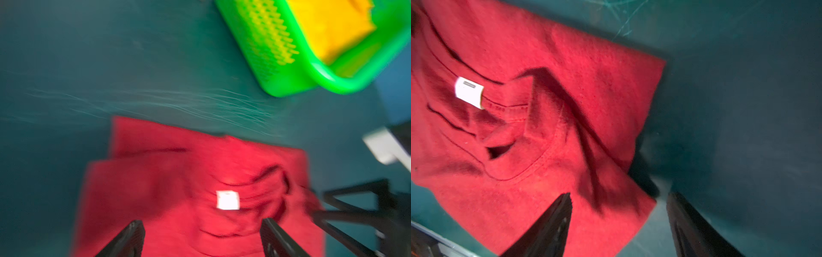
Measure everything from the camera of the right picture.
which way to nudge the arm for the label at 469,92, left or right
A: right B: left
Answer:
B
How far in front of the tool tip does the label at 469,92 sit along the gripper's axis, ignoring sideways offset?
A: 6 cm B: 4 cm
Answer:
A
